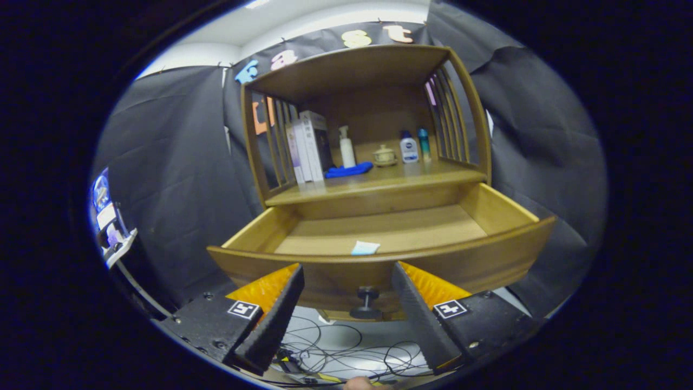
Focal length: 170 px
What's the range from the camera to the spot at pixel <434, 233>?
About 336 millimetres.
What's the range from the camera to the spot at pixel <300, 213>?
About 514 millimetres.
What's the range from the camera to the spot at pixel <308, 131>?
About 503 millimetres.
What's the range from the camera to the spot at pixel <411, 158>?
About 603 millimetres.
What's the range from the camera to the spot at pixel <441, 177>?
About 338 millimetres.
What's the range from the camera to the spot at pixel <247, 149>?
About 361 millimetres.
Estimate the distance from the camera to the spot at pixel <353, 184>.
414 millimetres.
